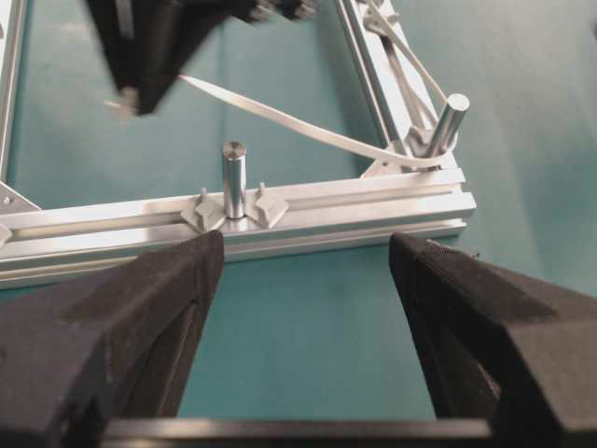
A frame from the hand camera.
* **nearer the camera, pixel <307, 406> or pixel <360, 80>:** pixel <307, 406>
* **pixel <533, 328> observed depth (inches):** 3.6
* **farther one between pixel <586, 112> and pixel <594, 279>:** pixel <586, 112>
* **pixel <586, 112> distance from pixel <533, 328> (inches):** 15.8
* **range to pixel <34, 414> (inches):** 3.4
